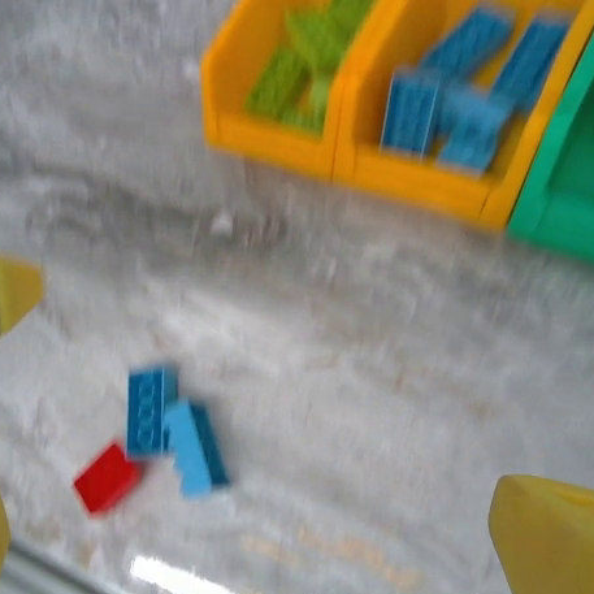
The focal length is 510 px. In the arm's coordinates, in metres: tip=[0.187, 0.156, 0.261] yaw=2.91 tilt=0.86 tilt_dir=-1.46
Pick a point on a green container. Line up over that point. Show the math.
Green container: at (562, 213)
Spot straight below the gripper: (400, 498)
Error right in the image ≈ 0.113 m
Error up in the image ≈ 0.150 m
Image right, in the arm's axes = (cos(yaw), sin(yaw)) = (cos(2.91), sin(2.91)) = (-0.973, 0.230)
Image up, in the arm's axes = (-sin(yaw), cos(yaw)) = (-0.230, -0.973)
Move = error right × image right + error up × image up = 0.113 × (-0.973, 0.230) + 0.150 × (-0.230, -0.973) = (-0.144, -0.120) m
New position = tip + move = (0.187, 0.156) + (-0.144, -0.120) = (0.043, 0.036) m
Distance to move = √((-0.144)² + (-0.120)²) = 0.187 m
Lined up before moving (within 0.02 m)? 0.187 ≥ 0.02, so no
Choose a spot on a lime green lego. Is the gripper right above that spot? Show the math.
Lime green lego: at (280, 87)
Spot straight below the gripper: (400, 498)
Error right in the image ≈ -0.053 m
Error up in the image ≈ 0.321 m
Image right, in the arm's axes = (cos(yaw), sin(yaw)) = (cos(2.91), sin(2.91)) = (-0.973, 0.230)
Image up, in the arm's axes = (-sin(yaw), cos(yaw)) = (-0.230, -0.973)
Move = error right × image right + error up × image up = -0.053 × (-0.973, 0.230) + 0.321 × (-0.230, -0.973) = (-0.022, -0.325) m
New position = tip + move = (0.187, 0.156) + (-0.022, -0.325) = (0.165, -0.169) m
Distance to move = √((-0.022)² + (-0.325)²) = 0.326 m
Lined up (within 0.02 m)? 0.326 ≥ 0.02, so no
